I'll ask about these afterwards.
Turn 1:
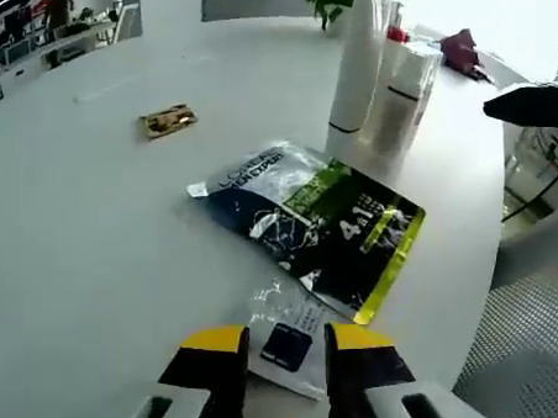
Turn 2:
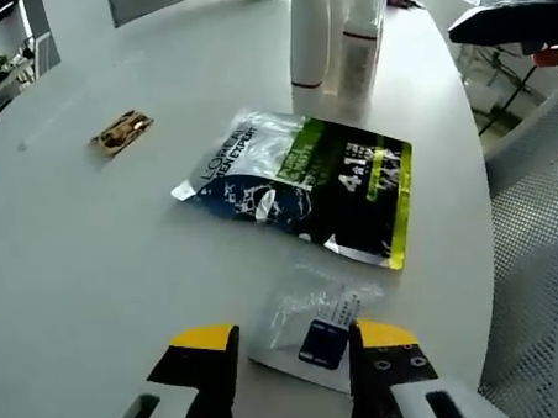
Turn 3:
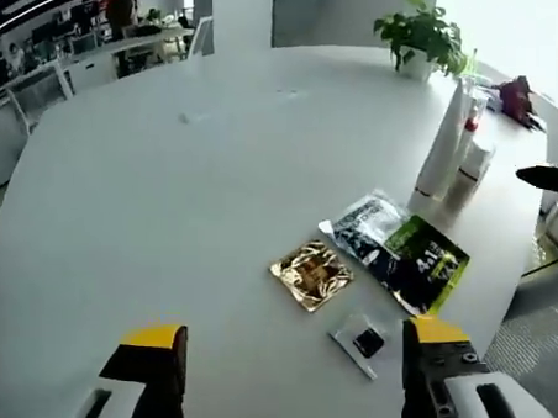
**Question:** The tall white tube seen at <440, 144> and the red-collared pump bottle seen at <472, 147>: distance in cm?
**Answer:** 4.1 centimetres

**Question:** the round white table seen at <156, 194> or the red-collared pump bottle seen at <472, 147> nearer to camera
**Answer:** the red-collared pump bottle

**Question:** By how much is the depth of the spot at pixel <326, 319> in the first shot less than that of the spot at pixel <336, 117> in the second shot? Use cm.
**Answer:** 9.0 centimetres

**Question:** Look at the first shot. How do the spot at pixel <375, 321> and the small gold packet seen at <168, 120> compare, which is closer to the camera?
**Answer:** the spot at pixel <375, 321>

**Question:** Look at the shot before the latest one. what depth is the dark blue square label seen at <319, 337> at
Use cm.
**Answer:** 12.4 centimetres

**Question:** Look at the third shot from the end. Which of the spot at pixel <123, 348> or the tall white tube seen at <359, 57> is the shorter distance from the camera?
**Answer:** the spot at pixel <123, 348>

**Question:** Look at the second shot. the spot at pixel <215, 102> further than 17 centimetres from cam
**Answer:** yep

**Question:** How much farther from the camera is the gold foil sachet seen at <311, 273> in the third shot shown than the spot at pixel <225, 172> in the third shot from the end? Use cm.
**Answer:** 3.4 centimetres

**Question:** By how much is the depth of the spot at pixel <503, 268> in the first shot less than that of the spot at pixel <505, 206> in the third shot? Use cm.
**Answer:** 15.7 centimetres

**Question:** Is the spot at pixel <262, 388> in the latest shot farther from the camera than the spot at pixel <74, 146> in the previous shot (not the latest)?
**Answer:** nope

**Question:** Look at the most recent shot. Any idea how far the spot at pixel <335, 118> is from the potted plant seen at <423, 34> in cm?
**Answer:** 63.2 centimetres

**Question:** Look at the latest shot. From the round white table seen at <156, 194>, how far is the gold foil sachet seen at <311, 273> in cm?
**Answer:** 22.9 centimetres

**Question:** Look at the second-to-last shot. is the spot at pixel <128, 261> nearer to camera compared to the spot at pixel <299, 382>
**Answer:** nope

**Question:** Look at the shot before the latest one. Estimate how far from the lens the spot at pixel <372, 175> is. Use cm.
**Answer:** 18.2 centimetres

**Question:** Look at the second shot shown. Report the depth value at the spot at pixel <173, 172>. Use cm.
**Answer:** 19.7 centimetres

